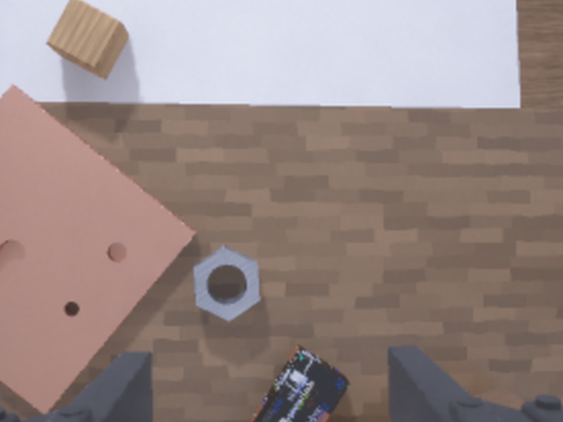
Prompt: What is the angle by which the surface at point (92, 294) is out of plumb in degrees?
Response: roughly 90 degrees

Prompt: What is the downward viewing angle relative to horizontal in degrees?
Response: roughly 84 degrees

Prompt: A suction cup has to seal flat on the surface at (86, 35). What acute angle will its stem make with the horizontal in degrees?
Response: roughly 90 degrees

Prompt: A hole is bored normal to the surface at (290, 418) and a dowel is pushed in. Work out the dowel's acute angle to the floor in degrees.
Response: roughly 90 degrees

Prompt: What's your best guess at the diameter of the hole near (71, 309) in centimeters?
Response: roughly 0.9 cm

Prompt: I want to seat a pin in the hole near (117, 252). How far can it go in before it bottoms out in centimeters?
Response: roughly 0.7 cm

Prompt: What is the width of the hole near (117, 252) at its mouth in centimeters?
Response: roughly 1.2 cm

